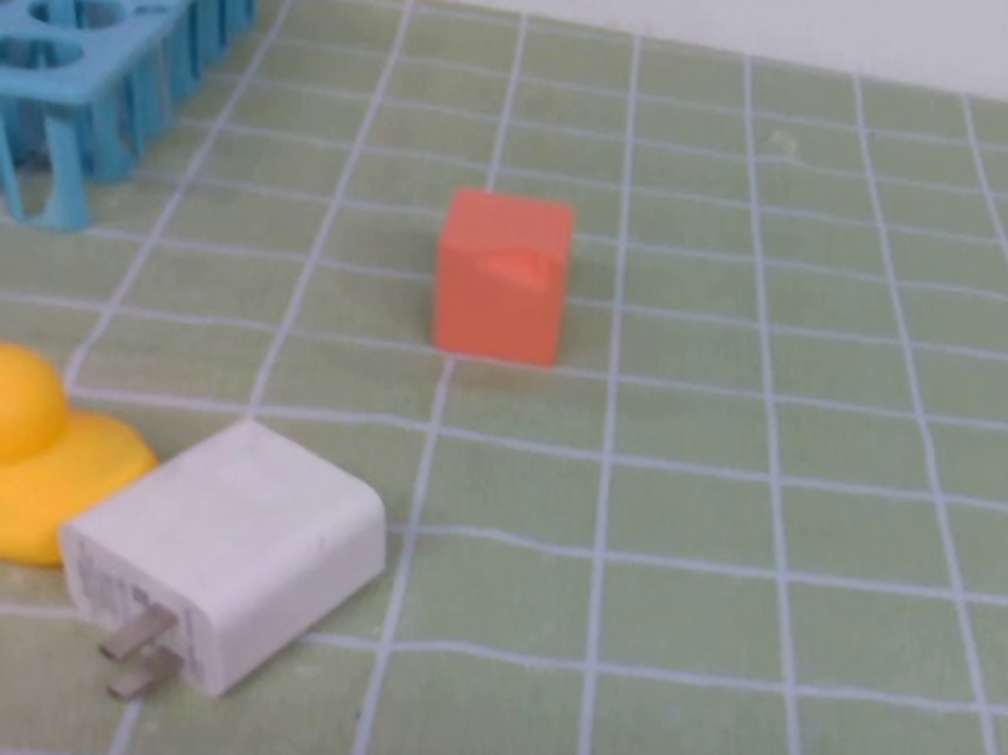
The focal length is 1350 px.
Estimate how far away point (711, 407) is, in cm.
41.5
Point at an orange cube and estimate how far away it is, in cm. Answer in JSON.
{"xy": [504, 251], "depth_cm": 39.4}
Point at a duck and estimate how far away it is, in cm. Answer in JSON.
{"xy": [68, 459], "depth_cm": 31.5}
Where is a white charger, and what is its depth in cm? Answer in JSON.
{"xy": [226, 552], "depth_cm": 29.4}
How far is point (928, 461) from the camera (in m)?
0.414
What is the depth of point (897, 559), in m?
0.377
